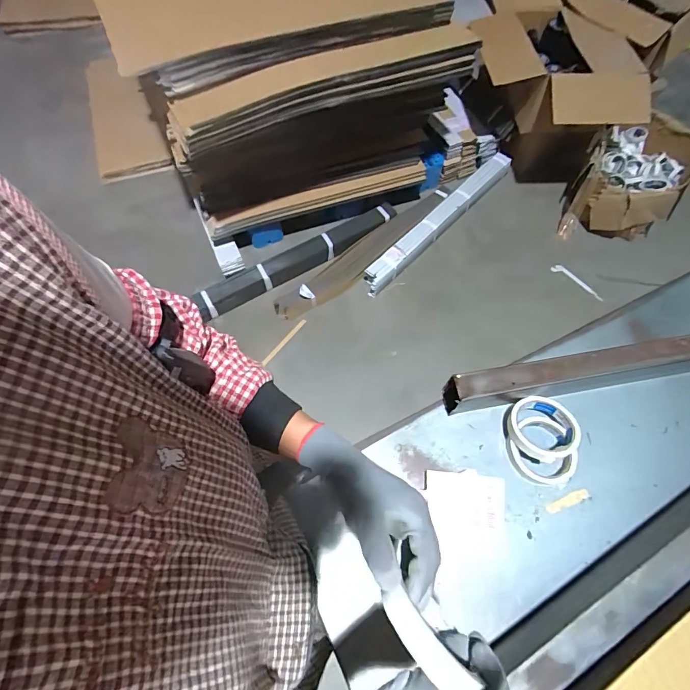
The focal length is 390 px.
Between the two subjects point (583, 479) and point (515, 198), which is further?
point (515, 198)

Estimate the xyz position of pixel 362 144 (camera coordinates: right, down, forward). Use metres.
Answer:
(0.076, -0.868, 1.676)

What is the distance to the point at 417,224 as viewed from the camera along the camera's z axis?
5.681 feet

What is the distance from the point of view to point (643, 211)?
5.250 ft

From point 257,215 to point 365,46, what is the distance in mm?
735

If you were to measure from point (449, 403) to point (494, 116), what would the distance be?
167.8 centimetres

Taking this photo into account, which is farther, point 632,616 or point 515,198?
point 515,198

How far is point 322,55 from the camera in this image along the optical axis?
4.029ft

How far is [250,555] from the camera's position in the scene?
0.285 m

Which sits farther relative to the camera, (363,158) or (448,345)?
(363,158)

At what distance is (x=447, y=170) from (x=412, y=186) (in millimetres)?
233

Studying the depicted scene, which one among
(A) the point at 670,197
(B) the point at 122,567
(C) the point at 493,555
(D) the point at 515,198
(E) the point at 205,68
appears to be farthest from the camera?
(D) the point at 515,198

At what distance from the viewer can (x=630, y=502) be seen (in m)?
0.541

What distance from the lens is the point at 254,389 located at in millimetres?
377

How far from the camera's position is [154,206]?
6.220 ft

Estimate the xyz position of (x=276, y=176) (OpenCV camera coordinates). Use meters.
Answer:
(-0.287, -0.713, 1.635)

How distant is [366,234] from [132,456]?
163.9 centimetres

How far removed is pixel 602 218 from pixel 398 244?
90.0 centimetres

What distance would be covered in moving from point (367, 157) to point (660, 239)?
1.318m

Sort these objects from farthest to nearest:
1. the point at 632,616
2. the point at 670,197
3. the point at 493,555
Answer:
the point at 670,197 → the point at 493,555 → the point at 632,616

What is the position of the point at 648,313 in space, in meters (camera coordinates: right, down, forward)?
(0.516, -0.054, 0.657)

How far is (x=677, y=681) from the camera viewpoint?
0.364 metres

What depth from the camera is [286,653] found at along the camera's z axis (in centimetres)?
29.4
